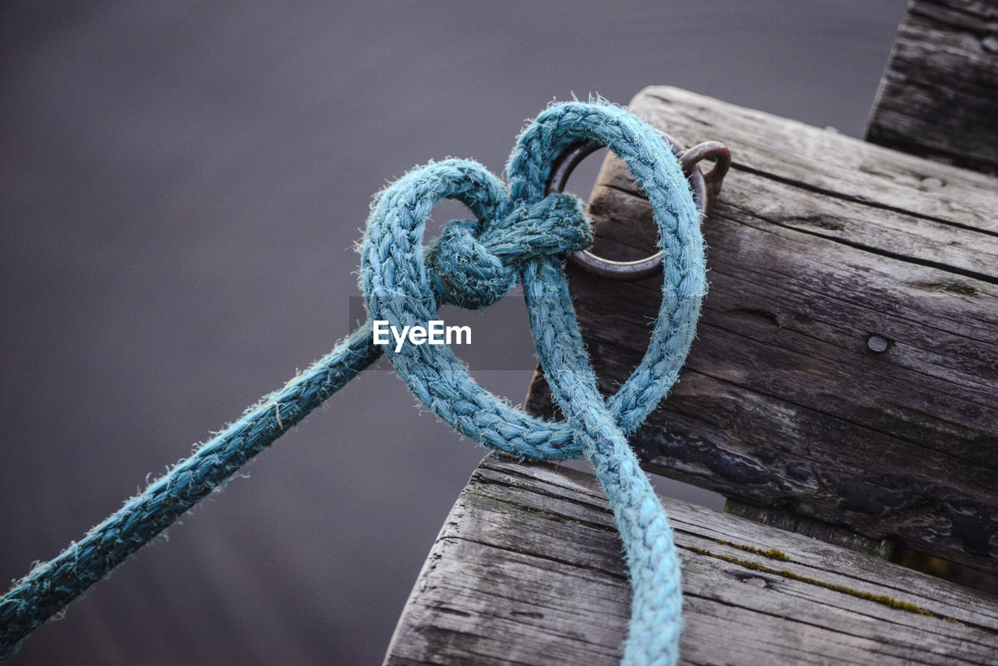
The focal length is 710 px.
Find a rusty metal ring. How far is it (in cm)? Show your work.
Pixel: (695, 182)
Endpoints: (570, 255), (730, 153)
Apparent span = √((730 − 570)² + (255 − 153)²) = 190 px
Real span ≈ 8.0 cm
Depth = focal length × real span ÷ apparent span = 710 × 8.0 ÷ 190 = 29.9 cm
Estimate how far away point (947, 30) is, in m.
0.384
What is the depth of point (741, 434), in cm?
29.6
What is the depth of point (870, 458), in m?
0.289
